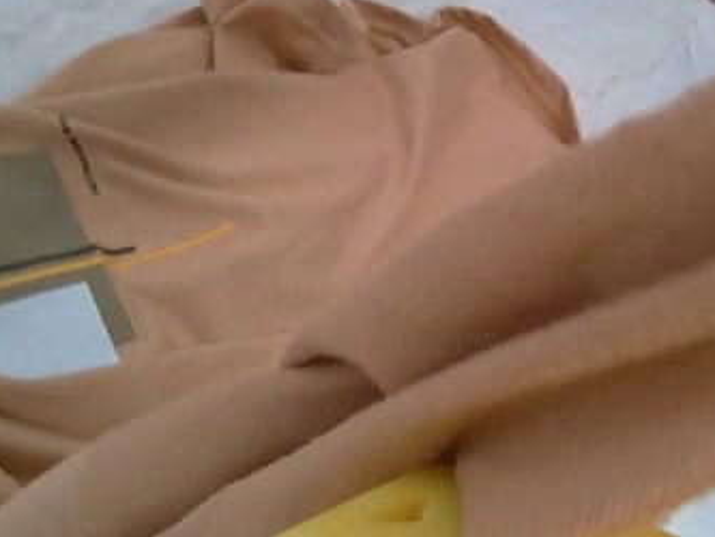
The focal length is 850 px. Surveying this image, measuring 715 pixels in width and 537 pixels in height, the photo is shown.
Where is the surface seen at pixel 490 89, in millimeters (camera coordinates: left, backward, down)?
(-72, -443, -96)

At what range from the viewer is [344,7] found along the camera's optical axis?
0.394 meters

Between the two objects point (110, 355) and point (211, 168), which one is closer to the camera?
point (110, 355)

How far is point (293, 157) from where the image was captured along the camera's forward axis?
1.196ft

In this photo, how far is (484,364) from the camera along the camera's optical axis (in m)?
0.076

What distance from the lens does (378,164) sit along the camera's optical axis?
38.1 centimetres

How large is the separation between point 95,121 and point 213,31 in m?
0.072

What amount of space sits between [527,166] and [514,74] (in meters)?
0.063

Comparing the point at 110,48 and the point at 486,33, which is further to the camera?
the point at 486,33

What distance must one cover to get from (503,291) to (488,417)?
12 millimetres

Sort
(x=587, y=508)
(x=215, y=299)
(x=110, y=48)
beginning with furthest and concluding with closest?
(x=110, y=48)
(x=215, y=299)
(x=587, y=508)

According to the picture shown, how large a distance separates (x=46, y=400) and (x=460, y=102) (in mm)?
244

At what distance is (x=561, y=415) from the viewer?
0.232 feet

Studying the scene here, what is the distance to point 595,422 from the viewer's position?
6.7 cm

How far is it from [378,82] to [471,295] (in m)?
0.334

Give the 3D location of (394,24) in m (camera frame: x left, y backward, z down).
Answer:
(-0.019, -0.428, -0.126)

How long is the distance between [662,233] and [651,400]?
0.013 meters

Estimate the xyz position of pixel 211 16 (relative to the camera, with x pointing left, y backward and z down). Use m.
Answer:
(0.065, -0.380, -0.113)

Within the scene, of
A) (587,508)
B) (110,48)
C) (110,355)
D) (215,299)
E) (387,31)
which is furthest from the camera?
(387,31)

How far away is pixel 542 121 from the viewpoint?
0.445m

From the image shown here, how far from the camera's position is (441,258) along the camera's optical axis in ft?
0.270

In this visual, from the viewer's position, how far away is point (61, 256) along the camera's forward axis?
0.308 metres
